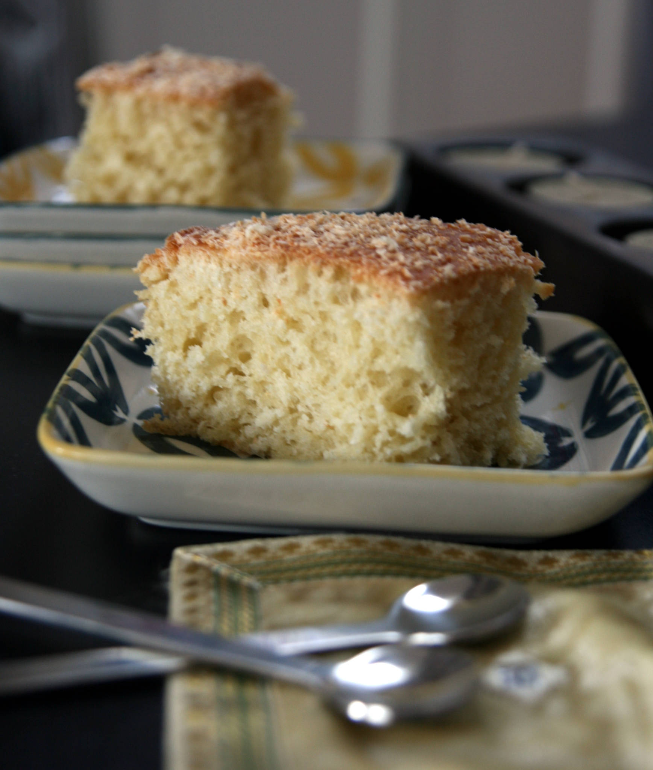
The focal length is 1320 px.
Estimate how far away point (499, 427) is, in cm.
28.3
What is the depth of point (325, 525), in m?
0.25
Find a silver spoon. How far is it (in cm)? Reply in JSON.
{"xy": [417, 618], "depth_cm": 22.7}
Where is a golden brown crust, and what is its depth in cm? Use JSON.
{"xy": [355, 247], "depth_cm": 27.1}
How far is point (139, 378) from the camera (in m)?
0.31
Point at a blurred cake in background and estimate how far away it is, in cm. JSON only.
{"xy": [182, 133], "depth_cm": 40.8}
